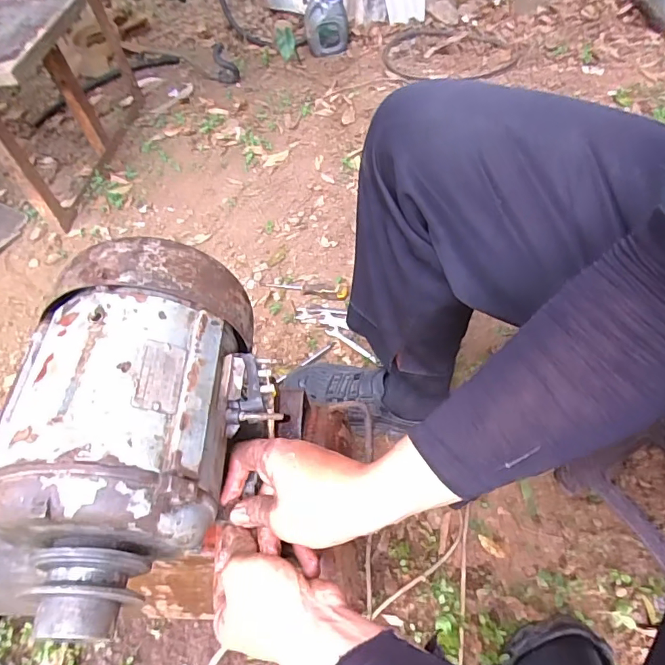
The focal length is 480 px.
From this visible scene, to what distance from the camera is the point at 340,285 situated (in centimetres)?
98.1

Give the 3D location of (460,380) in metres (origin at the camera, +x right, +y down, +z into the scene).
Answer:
(0.227, 0.084, 0.854)

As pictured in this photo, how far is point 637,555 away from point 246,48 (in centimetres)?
161.3

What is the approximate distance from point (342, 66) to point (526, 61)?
51.5 cm

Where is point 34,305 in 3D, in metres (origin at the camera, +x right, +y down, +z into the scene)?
(-0.611, -0.056, 0.991)

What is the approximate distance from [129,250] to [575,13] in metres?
1.51

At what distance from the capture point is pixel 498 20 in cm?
141.7

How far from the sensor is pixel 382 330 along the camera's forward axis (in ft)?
2.16

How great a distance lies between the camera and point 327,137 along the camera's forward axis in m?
1.26

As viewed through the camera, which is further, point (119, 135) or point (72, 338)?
point (119, 135)

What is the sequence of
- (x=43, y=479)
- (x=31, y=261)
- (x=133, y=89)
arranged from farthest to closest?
(x=133, y=89) → (x=31, y=261) → (x=43, y=479)

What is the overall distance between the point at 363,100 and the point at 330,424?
3.669 feet

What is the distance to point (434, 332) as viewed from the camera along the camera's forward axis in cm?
59.6

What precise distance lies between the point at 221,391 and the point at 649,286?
29.5cm

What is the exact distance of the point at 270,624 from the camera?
322 millimetres

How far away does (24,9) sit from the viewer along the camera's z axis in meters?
0.85

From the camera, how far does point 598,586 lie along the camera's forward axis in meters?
0.65

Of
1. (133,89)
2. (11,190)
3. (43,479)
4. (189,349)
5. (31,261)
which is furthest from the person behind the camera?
(133,89)

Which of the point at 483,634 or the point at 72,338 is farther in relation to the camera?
the point at 483,634

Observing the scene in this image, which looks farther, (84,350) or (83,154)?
(83,154)

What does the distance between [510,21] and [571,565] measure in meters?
1.44

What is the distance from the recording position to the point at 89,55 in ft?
4.85

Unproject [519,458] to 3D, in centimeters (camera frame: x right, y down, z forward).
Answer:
(12.3, 8.3, 31.7)
